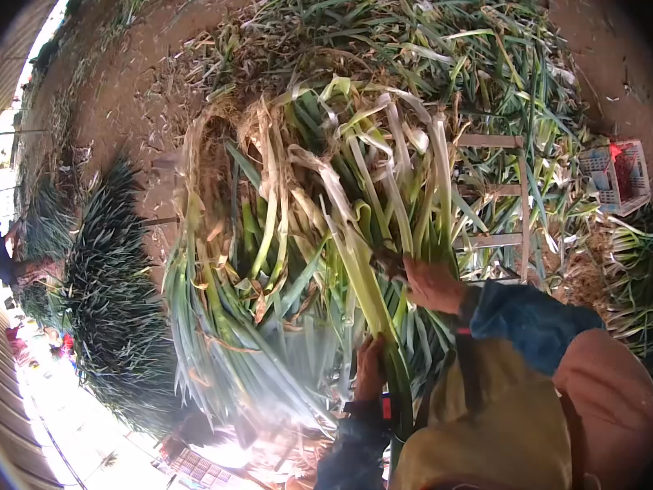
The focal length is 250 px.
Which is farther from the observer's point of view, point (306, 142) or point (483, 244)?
point (483, 244)

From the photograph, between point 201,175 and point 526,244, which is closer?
point 201,175

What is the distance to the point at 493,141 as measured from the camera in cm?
69.1

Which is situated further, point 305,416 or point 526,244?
point 526,244

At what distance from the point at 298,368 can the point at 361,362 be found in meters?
0.303

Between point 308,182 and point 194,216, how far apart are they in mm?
294

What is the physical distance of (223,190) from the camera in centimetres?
59.3

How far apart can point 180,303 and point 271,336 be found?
0.252m

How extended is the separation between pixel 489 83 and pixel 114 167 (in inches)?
93.16

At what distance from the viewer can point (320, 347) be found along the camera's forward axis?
63.5 cm

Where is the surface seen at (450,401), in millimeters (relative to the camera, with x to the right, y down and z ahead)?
(226, 281, 348)

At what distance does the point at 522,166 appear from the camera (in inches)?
24.90

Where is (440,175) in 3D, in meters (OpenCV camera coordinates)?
(0.297, -0.182, 0.589)

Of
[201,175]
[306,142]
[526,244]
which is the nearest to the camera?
[201,175]

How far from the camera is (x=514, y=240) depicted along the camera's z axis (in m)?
0.702

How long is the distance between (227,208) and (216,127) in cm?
23.3

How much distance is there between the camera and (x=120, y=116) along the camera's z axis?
50.53 inches

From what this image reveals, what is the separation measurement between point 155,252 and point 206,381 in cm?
115.9

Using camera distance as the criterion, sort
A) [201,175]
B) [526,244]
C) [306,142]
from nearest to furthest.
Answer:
1. [201,175]
2. [306,142]
3. [526,244]

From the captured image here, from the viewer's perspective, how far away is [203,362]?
58.4 cm

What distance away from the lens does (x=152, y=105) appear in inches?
48.45

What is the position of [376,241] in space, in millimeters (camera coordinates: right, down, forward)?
(117, -9, 586)

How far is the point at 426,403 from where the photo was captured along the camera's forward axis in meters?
0.416
